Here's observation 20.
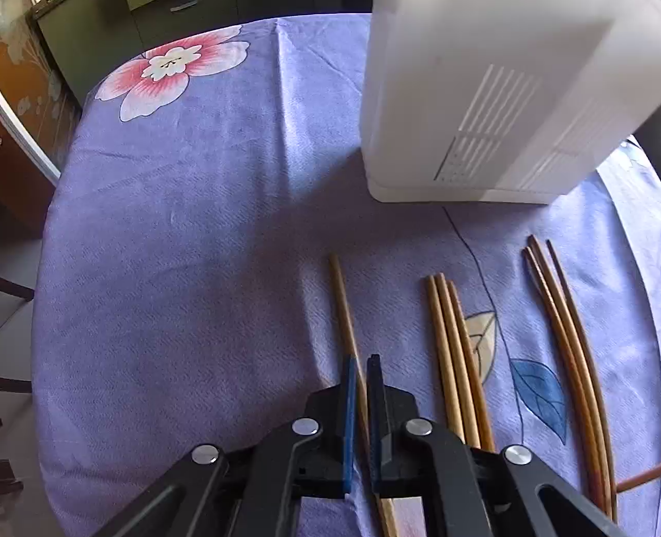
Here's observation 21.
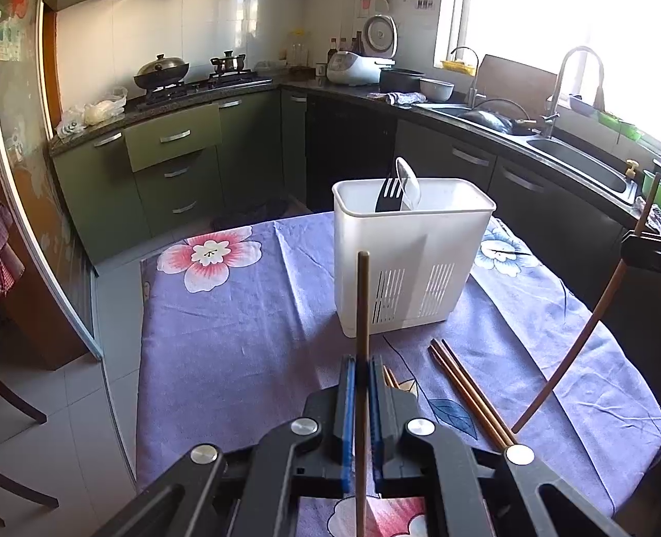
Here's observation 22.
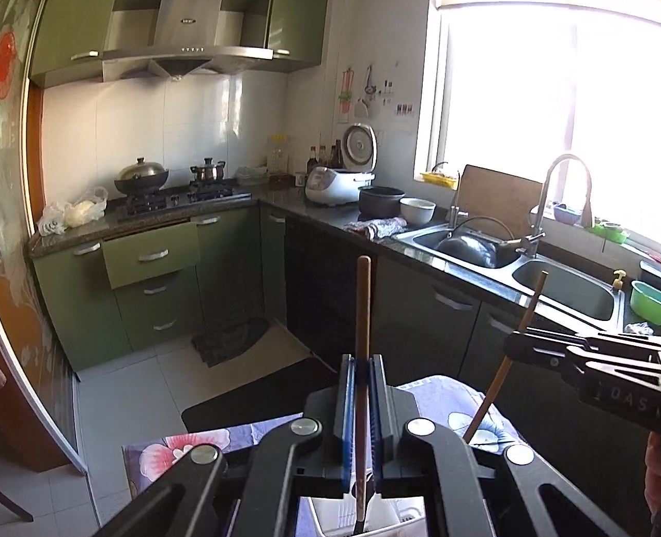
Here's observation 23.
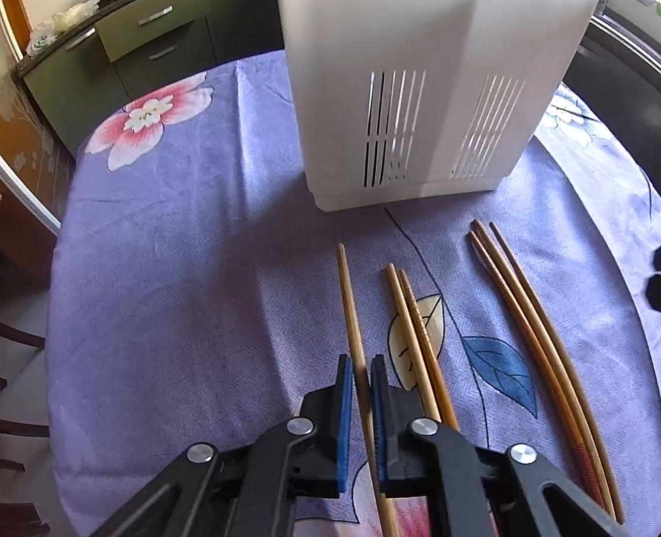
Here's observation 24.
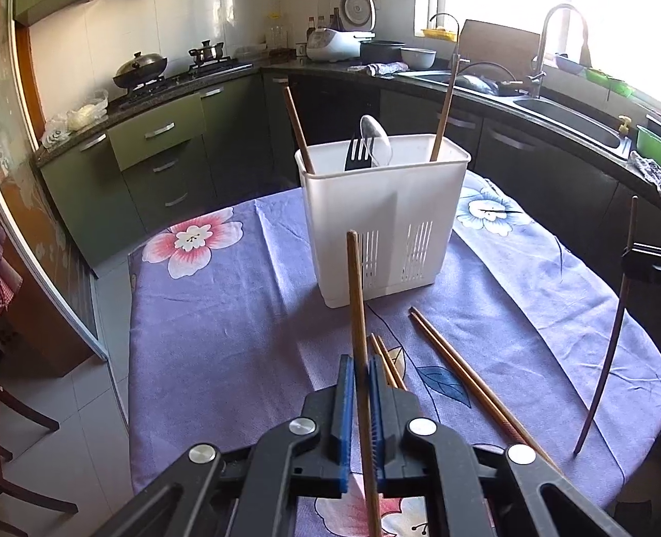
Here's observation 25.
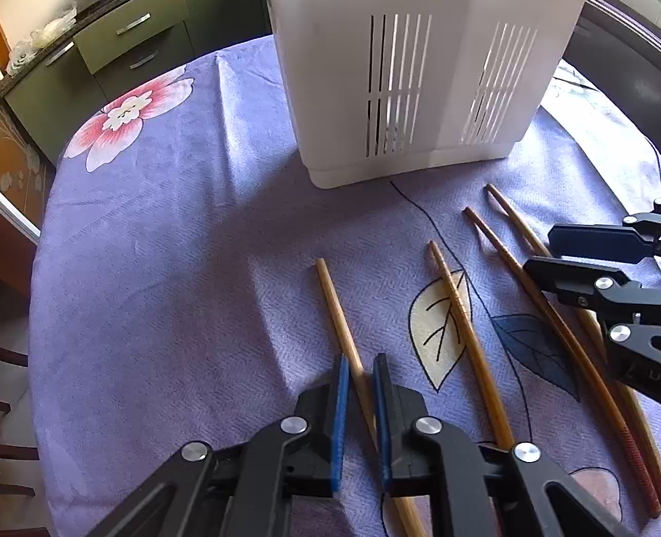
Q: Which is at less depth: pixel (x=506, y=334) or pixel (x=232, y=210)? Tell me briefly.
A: Pixel (x=506, y=334), it seems.
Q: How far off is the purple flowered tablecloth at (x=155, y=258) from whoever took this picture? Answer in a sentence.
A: Its depth is about 0.161 m.
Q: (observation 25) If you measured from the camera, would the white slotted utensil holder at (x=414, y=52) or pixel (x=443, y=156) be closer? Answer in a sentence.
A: The white slotted utensil holder at (x=414, y=52) is nearer.
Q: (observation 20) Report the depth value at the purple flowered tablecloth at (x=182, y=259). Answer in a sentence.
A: That's 0.155 m.
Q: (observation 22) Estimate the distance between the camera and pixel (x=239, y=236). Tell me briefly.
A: 1.684 m from the camera.
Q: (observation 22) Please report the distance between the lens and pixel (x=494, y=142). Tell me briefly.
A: Approximately 1.265 m.
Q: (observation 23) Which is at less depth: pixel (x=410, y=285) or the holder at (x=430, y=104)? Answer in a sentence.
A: The holder at (x=430, y=104) is closer to the camera.
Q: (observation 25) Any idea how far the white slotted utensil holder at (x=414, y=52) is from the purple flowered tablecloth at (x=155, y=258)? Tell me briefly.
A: Somewhere around 0.163 m.
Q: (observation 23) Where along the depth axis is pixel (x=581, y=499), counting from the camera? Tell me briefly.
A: Somewhere near 0.037 m.
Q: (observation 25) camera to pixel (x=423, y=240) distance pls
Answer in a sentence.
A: I'd say 0.151 m.
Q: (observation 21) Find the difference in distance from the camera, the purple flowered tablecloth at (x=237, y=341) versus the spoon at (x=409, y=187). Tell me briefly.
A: by 0.045 m
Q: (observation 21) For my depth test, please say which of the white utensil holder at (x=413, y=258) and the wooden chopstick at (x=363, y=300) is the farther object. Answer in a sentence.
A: I think the white utensil holder.
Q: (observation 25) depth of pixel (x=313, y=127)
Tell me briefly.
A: 0.128 m from the camera.
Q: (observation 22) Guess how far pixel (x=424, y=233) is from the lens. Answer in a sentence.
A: It's 1.166 m away.
